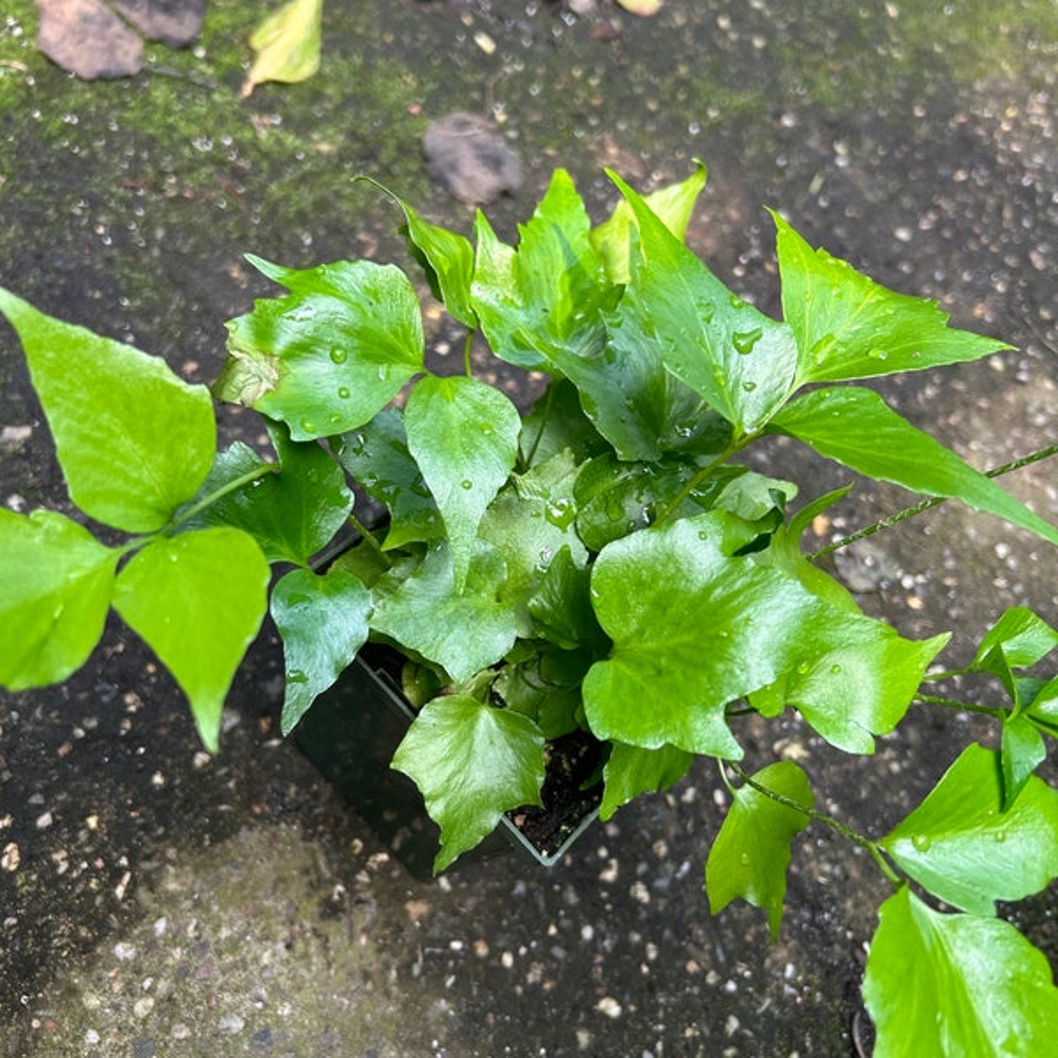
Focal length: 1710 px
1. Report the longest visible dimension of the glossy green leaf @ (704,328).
Around 74 mm.
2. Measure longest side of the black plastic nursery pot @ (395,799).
Around 103 mm.
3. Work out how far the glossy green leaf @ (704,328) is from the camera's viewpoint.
Around 453 mm.
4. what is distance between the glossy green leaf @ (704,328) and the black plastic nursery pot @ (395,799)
Around 229 mm.
